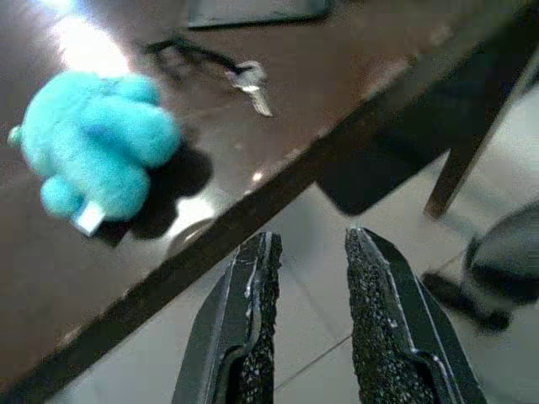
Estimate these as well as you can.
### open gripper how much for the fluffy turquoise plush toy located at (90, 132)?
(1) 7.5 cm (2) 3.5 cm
1

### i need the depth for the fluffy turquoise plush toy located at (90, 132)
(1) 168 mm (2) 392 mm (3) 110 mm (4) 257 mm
1

